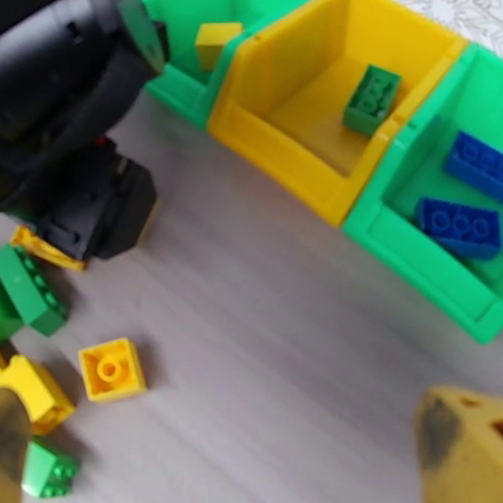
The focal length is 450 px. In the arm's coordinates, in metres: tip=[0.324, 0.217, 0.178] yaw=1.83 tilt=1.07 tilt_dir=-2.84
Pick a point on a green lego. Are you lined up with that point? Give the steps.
Green lego: at (40, 309)
Spot straight below the gripper: (260, 447)
Error right in the image ~ -0.133 m
Error up in the image ~ 0.080 m
Image right, in the arm's axes = (cos(yaw), sin(yaw)) = (cos(1.83), sin(1.83)) = (-0.256, 0.967)
Image up, in the arm's axes = (-sin(yaw), cos(yaw)) = (-0.967, -0.256)
Move = error right * image right + error up * image up = -0.133 * (-0.256, 0.967) + 0.080 * (-0.967, -0.256) = (-0.043, -0.149) m
Target = tip + move = (0.324, 0.217) + (-0.043, -0.149) = (0.281, 0.068) m
Distance to move = sqrt((-0.043)**2 + (-0.149)**2) = 0.155 m
Lined up (within 0.02 m)? 0.155 >= 0.02, so no
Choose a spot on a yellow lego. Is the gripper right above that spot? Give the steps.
Yellow lego: at (111, 369)
Spot straight below the gripper: (260, 447)
Error right in the image ~ -0.088 m
Error up in the image ~ 0.047 m
Image right, in the arm's axes = (cos(yaw), sin(yaw)) = (cos(1.83), sin(1.83)) = (-0.256, 0.967)
Image up, in the arm's axes = (-sin(yaw), cos(yaw)) = (-0.967, -0.256)
Move = error right * image right + error up * image up = -0.088 * (-0.256, 0.967) + 0.047 * (-0.967, -0.256) = (-0.023, -0.097) m
Target = tip + move = (0.324, 0.217) + (-0.023, -0.097) = (0.301, 0.120) m
Distance to move = sqrt((-0.023)**2 + (-0.097)**2) = 0.100 m
Lined up (within 0.02 m)? 0.100 >= 0.02, so no
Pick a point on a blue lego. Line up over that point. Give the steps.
Blue lego: at (474, 164)
Spot straight below the gripper: (260, 447)
Error right in the image ~ 0.174 m
Error up in the image ~ 0.180 m
Image right, in the arm's axes = (cos(yaw), sin(yaw)) = (cos(1.83), sin(1.83)) = (-0.256, 0.967)
Image up, in the arm's axes = (-sin(yaw), cos(yaw)) = (-0.967, -0.256)
Move = error right * image right + error up * image up = 0.174 * (-0.256, 0.967) + 0.180 * (-0.967, -0.256) = (-0.219, 0.122) m
Target = tip + move = (0.324, 0.217) + (-0.219, 0.122) = (0.105, 0.339) m
Distance to move = sqrt((-0.219)**2 + 0.122**2) = 0.251 m
Lined up before moving (within 0.02 m)? 0.251 >= 0.02, so no
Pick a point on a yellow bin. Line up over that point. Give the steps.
Yellow bin: at (293, 76)
Spot straight below the gripper: (260, 447)
Error right in the image ~ 0.039 m
Error up in the image ~ 0.270 m
Image right, in the arm's axes = (cos(yaw), sin(yaw)) = (cos(1.83), sin(1.83)) = (-0.256, 0.967)
Image up, in the arm's axes = (-sin(yaw), cos(yaw)) = (-0.967, -0.256)
Move = error right * image right + error up * image up = 0.039 * (-0.256, 0.967) + 0.270 * (-0.967, -0.256) = (-0.271, -0.031) m
Target = tip + move = (0.324, 0.217) + (-0.271, -0.031) = (0.053, 0.186) m
Distance to move = sqrt((-0.271)**2 + (-0.031)**2) = 0.273 m
Lined up before moving (within 0.02 m)? 0.273 >= 0.02, so no
